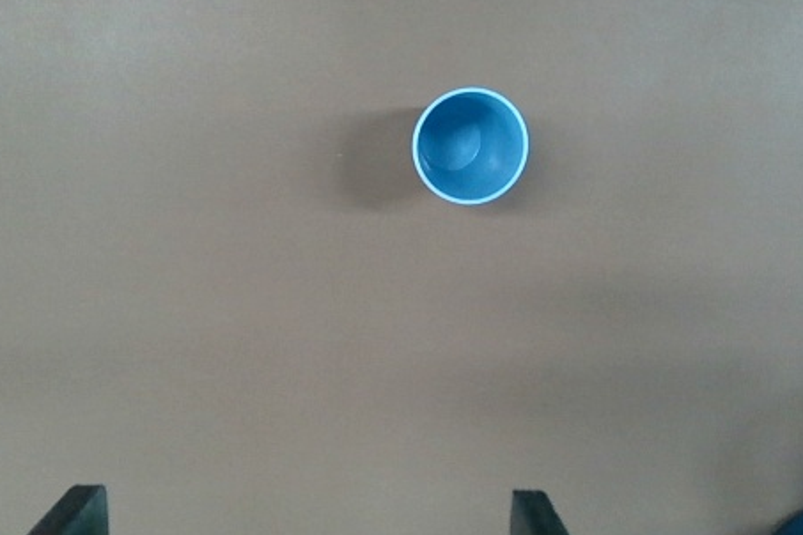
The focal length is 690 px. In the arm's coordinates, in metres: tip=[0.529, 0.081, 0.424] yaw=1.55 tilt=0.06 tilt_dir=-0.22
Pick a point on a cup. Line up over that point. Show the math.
Cup: pixel (472, 139)
Spot straight below the gripper: (349, 239)
Gap right in the image ≈ 0.101 m
Gap up in the image ≈ 0.084 m
Image right, in the arm's axes = (cos(yaw), sin(yaw)) = (cos(1.55), sin(1.55)) = (0.021, 1.000)
Image up, in the arm's axes = (-sin(yaw), cos(yaw)) = (-1.000, 0.021)
Move = gap right × image right + gap up × image up = 0.101 × (0.021, 1.000) + 0.084 × (-1.000, 0.021) = (-0.082, 0.103) m
Goal = tip + move = (0.529, 0.081) + (-0.082, 0.103) = (0.447, 0.184) m
Length of the move = √((-0.082)² + 0.103²) = 0.132 m
Lined up to begin with (within 0.02 m)? 0.132 ≥ 0.02, so no
